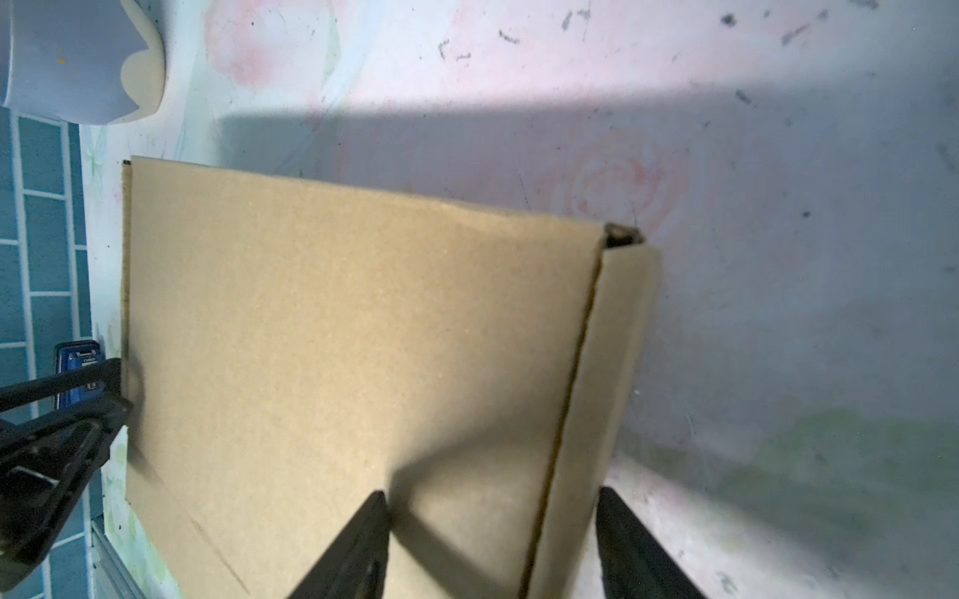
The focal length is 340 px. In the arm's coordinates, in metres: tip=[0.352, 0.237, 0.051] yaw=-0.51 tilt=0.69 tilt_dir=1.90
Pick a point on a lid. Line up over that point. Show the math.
Lid: pixel (337, 337)
Going straight down, the gripper lands at: (486, 502)
Error right in the image ≈ -0.050 m
Error up in the image ≈ 0.042 m
Image right, in the arm's axes = (cos(yaw), sin(yaw)) = (cos(-0.51), sin(-0.51)) = (0.873, -0.488)
Image up, in the arm's axes = (-sin(yaw), cos(yaw)) = (0.488, 0.873)
Move = error right × image right + error up × image up = -0.050 × (0.873, -0.488) + 0.042 × (0.488, 0.873) = (-0.023, 0.061) m
Target = tip + move = (0.352, 0.237) + (-0.023, 0.061) = (0.329, 0.298) m
Distance to move = √((-0.023)² + 0.061²) = 0.065 m
Lined up already (within 0.02 m)? 0.065 ≥ 0.02, so no
